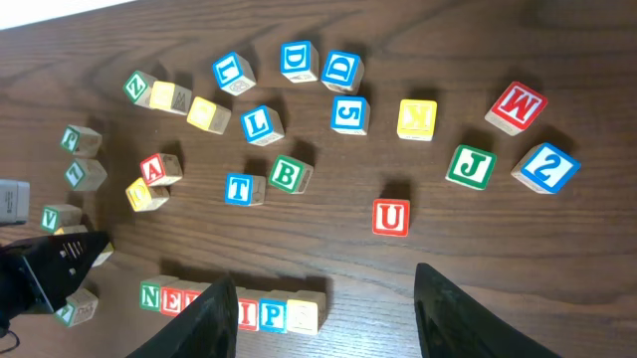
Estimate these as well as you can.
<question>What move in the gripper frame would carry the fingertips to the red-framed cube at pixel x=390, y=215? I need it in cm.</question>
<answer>right 6.4 centimetres, down 7.5 centimetres, forward 17.0 centimetres</answer>
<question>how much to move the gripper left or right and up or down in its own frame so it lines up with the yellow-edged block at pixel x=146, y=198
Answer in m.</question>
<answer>left 0.194 metres, down 0.103 metres</answer>
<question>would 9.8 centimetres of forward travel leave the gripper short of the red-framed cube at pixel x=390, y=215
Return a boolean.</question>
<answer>true</answer>
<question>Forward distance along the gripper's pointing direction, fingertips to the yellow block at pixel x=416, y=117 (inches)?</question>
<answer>7.9 inches</answer>
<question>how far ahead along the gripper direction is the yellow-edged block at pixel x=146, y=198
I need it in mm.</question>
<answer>250 millimetres</answer>
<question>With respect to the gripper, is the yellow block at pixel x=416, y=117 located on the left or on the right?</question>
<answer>right</answer>
